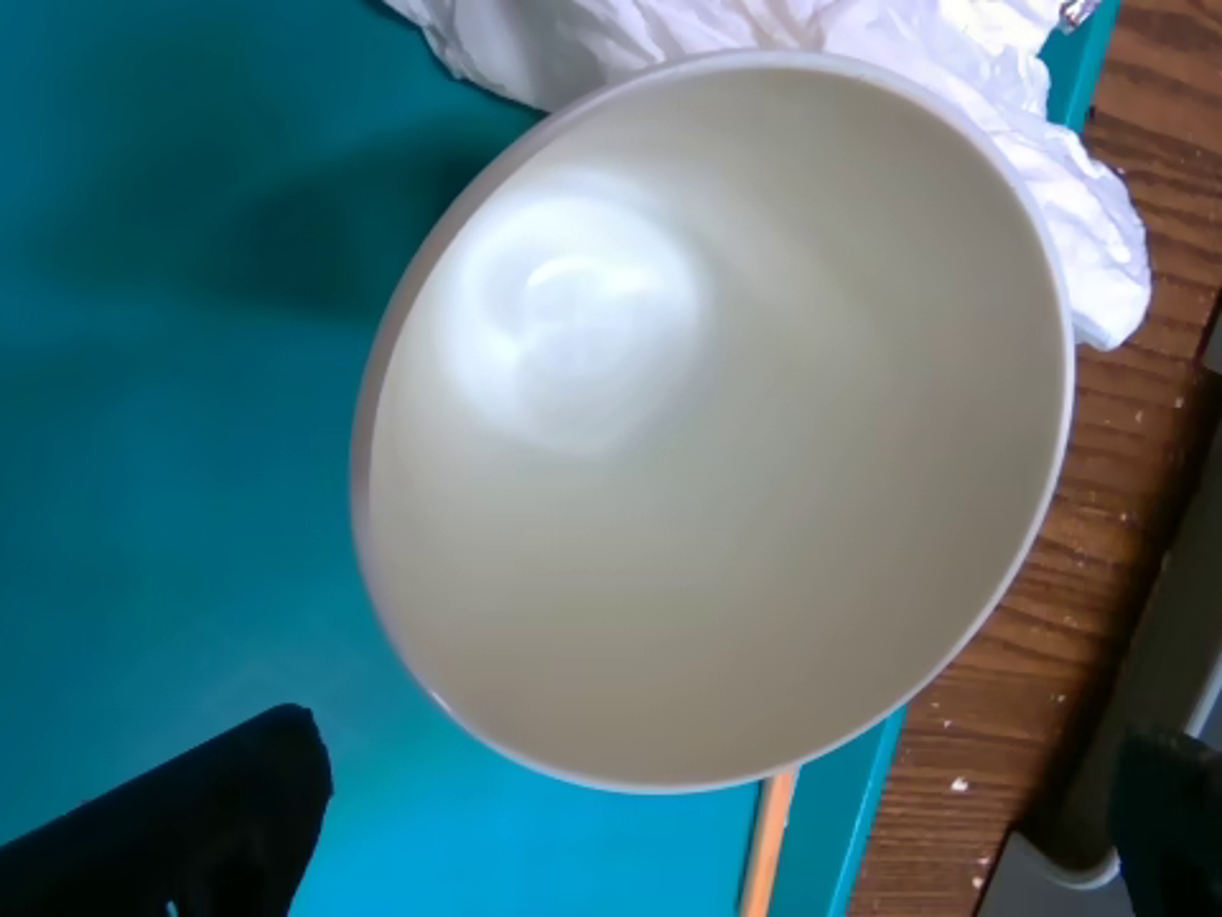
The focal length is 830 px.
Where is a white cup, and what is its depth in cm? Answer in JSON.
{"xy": [719, 406], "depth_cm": 13.1}
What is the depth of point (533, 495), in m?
0.122
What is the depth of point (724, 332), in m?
0.129
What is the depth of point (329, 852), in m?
0.172
